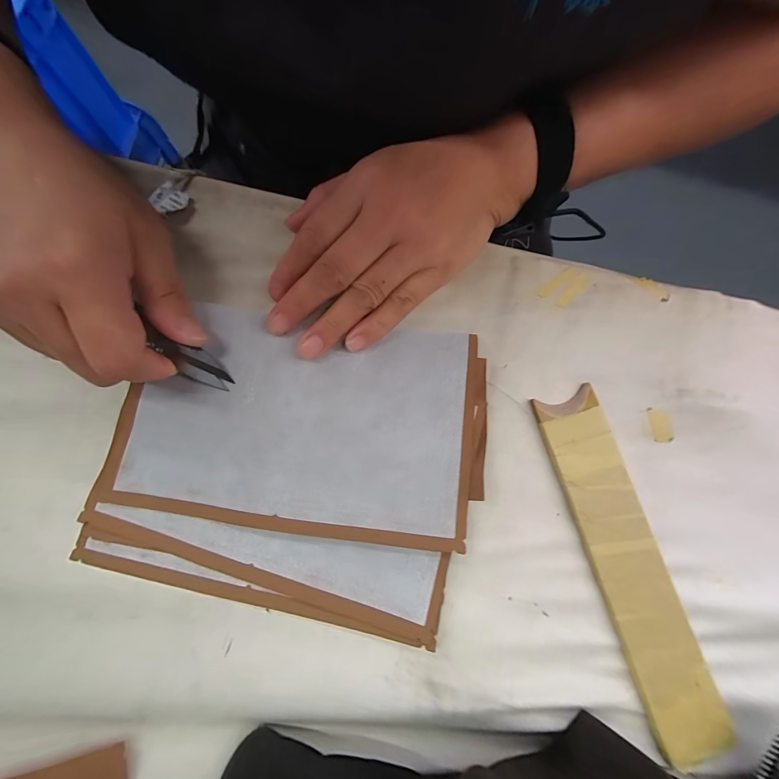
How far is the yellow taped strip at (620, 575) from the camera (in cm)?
16.9
